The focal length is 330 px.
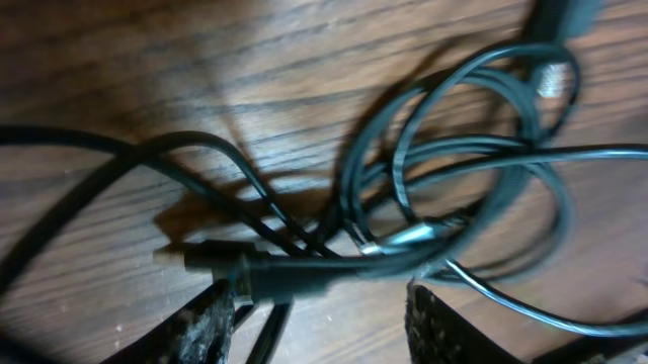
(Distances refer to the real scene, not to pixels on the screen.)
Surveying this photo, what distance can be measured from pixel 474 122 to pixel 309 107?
6.9 centimetres

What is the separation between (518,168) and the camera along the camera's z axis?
133 mm

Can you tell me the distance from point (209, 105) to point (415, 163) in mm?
80

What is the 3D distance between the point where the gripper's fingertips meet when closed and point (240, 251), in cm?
3.3

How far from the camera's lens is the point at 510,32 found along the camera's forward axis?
0.11 m

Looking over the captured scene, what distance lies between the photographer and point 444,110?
4.81 inches

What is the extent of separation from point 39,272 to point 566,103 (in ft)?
0.69

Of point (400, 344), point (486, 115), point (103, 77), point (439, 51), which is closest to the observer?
point (103, 77)

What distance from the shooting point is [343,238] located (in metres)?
0.14

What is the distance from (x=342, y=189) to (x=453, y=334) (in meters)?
0.07

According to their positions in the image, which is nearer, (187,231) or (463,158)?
(187,231)

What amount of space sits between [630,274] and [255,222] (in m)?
0.36

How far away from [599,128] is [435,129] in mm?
98

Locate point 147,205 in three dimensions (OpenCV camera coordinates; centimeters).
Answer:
(-5.7, 0.7, 10.6)

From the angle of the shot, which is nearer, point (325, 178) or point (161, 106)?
point (161, 106)

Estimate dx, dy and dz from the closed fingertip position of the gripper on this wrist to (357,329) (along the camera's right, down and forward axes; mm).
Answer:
(21, 54, 102)

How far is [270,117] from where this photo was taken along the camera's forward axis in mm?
102

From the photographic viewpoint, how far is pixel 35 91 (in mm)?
79

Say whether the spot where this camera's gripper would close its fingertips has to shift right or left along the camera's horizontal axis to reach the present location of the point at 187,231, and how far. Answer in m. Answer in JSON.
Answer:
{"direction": "left", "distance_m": 0.048}

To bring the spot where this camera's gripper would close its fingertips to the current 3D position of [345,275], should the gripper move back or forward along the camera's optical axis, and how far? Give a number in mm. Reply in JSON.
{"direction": "forward", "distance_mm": 22}

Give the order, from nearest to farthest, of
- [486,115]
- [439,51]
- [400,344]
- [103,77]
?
[103,77] < [439,51] < [486,115] < [400,344]

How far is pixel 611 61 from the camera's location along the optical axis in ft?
0.44

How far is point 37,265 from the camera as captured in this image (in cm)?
10.6

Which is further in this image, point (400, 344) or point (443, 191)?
point (400, 344)

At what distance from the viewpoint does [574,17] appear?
10.9 centimetres

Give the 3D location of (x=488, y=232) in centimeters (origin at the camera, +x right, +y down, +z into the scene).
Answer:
(9.0, 2.7, 18.1)

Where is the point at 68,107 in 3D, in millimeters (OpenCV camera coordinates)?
(-65, -19, 83)
